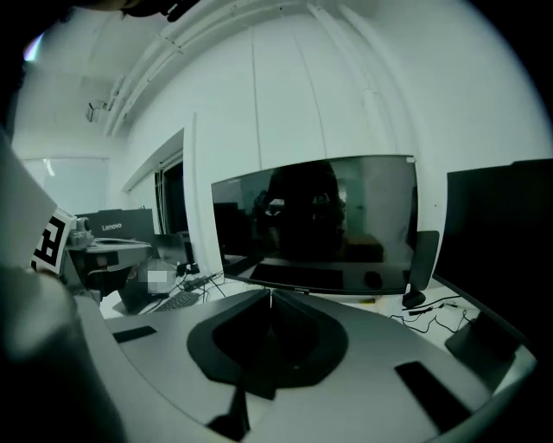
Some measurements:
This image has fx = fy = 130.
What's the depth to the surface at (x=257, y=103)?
54.9cm
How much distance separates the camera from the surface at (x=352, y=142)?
45.9cm
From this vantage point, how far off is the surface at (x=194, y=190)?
75.3cm
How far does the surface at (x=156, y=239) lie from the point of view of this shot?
85.3cm
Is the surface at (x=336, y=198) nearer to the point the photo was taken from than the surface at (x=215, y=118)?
Yep
